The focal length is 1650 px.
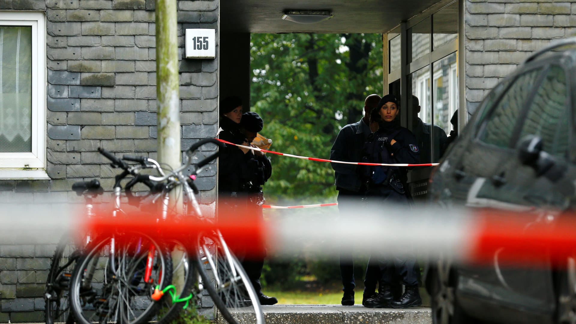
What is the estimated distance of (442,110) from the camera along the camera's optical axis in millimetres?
17031

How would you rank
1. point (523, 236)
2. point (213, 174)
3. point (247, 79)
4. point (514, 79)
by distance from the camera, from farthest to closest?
point (247, 79), point (213, 174), point (514, 79), point (523, 236)

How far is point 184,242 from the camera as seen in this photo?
9297 mm

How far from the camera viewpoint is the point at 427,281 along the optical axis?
859 cm

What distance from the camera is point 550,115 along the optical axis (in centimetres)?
738

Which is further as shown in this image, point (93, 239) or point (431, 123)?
point (431, 123)

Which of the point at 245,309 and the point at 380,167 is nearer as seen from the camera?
the point at 245,309

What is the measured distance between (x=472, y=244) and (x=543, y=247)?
3.69 feet

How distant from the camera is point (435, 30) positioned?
17187 mm

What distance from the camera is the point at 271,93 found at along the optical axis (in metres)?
46.6

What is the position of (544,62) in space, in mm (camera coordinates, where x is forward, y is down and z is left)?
(7945, -481, -1236)

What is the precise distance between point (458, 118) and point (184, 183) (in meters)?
6.26

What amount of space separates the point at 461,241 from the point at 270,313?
6379 mm

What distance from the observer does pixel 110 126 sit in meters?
14.4

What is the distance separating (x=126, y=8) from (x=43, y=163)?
1.54 meters

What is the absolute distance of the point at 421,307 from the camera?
15258 millimetres

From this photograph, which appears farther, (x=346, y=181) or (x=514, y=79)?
(x=346, y=181)

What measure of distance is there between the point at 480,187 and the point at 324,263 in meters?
42.2

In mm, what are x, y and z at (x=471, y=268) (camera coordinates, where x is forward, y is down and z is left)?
(7742, 500, -860)

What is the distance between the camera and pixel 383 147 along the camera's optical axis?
49.7ft

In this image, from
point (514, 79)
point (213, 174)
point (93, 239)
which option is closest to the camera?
point (514, 79)

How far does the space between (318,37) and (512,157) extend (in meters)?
42.7

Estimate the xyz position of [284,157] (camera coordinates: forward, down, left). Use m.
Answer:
(47.34, -0.12, 0.09)
